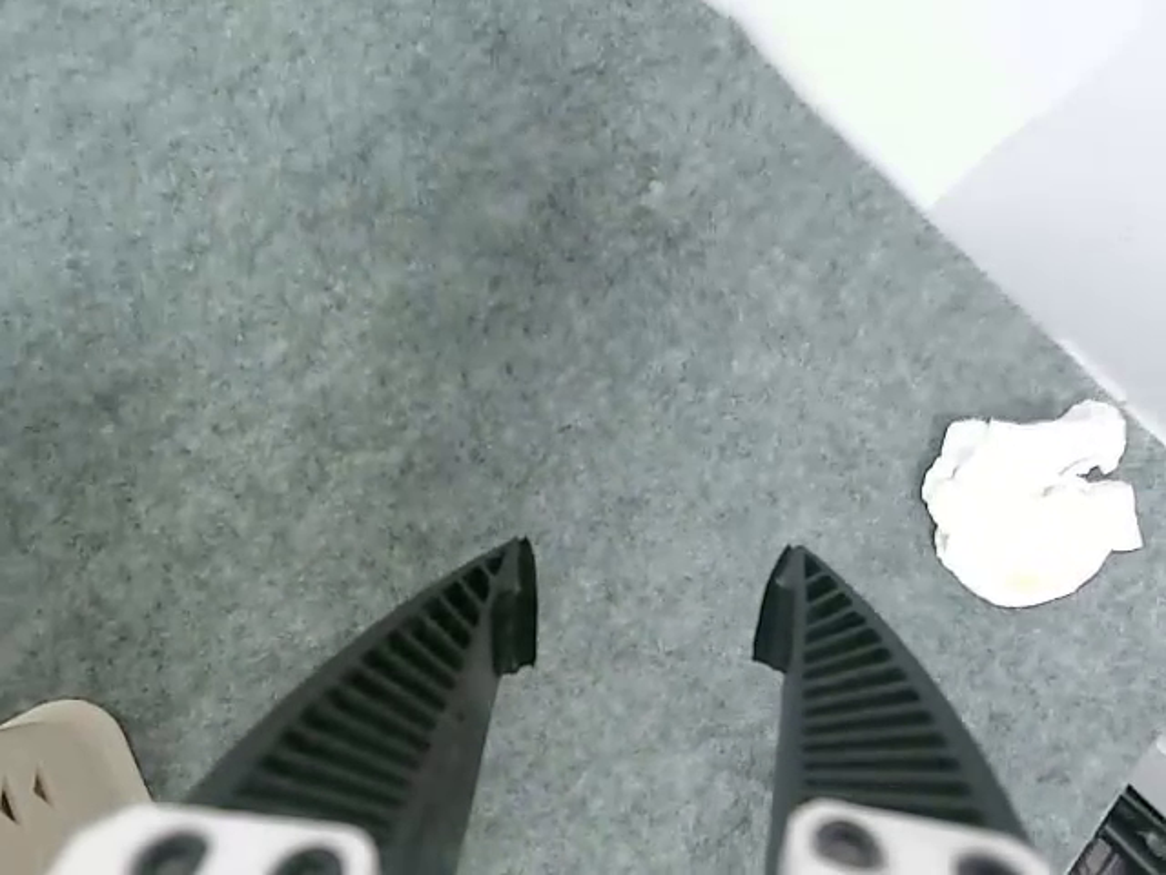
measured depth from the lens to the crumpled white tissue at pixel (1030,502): 29.3 centimetres
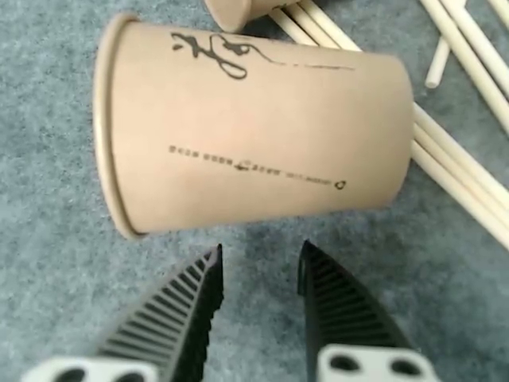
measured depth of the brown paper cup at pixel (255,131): 9.1 centimetres
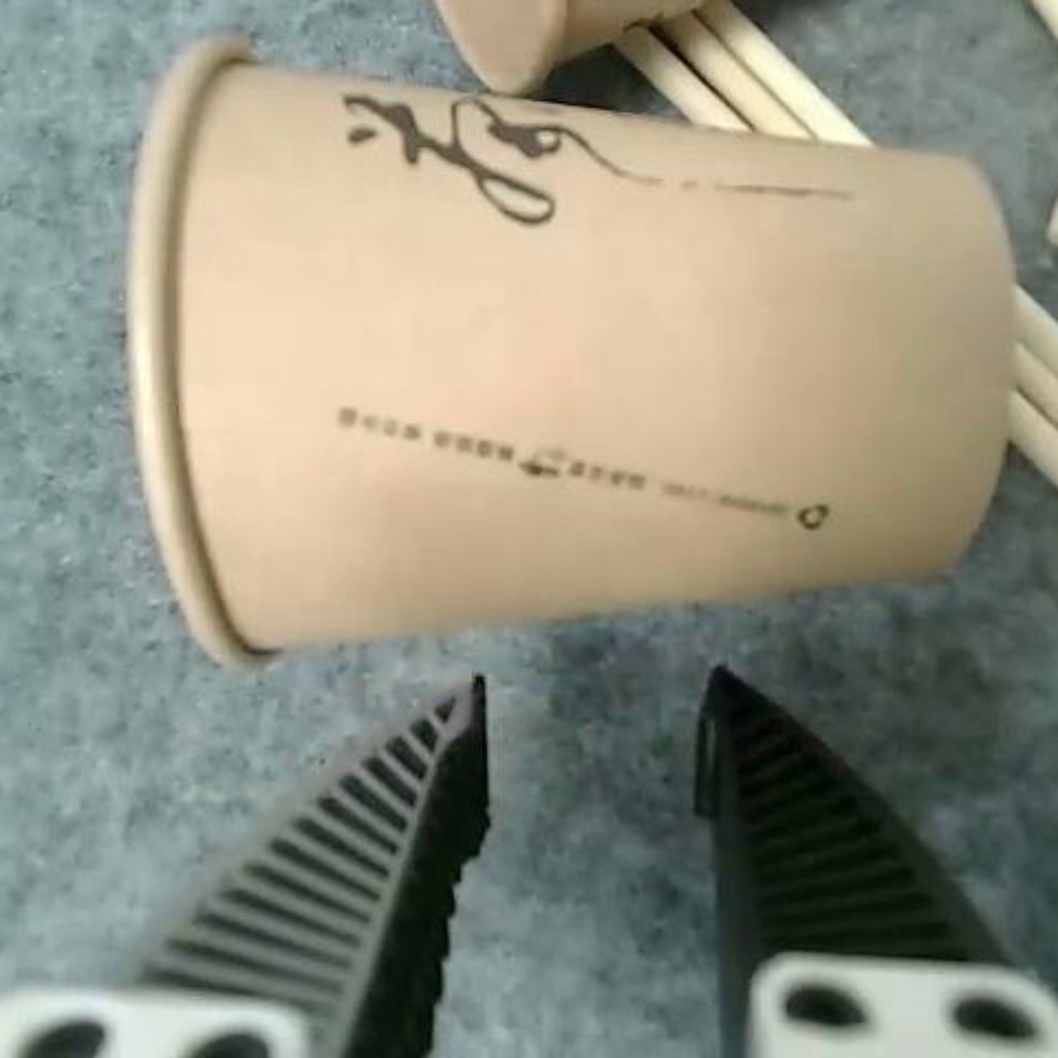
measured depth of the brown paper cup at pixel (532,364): 9.1 centimetres
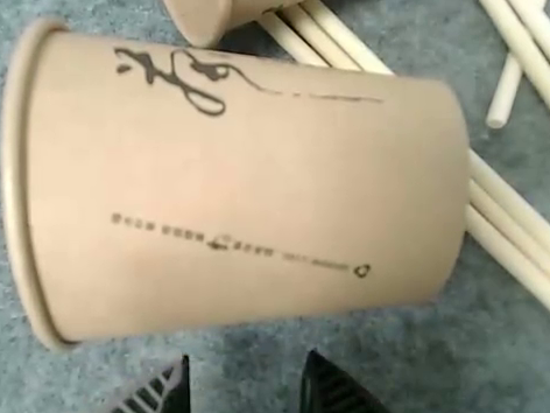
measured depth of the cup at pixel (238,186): 9.2 centimetres
